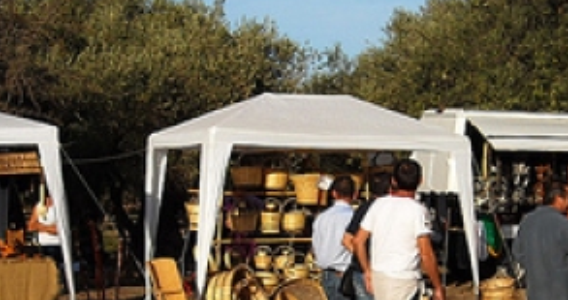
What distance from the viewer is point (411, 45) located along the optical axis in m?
29.3

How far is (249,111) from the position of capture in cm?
1404

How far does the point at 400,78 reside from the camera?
83.4 ft

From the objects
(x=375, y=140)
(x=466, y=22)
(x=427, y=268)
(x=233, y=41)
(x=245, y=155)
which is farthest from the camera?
(x=233, y=41)

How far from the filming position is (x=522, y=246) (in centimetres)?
888

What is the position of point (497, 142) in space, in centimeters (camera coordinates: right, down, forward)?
(314, -11, 1738)

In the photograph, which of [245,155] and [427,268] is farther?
[245,155]

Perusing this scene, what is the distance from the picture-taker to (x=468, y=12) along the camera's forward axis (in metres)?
24.8

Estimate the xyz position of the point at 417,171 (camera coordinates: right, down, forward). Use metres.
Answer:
(0.92, 0.15, 8.13)

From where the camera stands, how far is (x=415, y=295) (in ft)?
26.9

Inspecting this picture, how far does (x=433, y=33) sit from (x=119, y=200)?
7570 mm

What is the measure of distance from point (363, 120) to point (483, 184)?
422 cm

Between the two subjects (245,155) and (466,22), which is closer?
(245,155)

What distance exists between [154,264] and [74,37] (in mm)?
17137

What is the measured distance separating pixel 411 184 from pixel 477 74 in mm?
15806

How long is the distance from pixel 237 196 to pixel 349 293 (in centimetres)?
697

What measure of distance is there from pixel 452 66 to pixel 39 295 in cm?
1302

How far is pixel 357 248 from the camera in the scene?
8241 millimetres

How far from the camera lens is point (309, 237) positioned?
16210 millimetres

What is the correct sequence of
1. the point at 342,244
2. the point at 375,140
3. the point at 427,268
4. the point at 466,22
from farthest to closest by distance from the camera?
the point at 466,22 → the point at 375,140 → the point at 342,244 → the point at 427,268

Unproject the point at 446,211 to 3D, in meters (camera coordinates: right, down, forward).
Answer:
(2.38, 0.91, 17.32)

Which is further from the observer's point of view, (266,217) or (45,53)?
(45,53)

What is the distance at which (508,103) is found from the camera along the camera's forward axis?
23.0 m
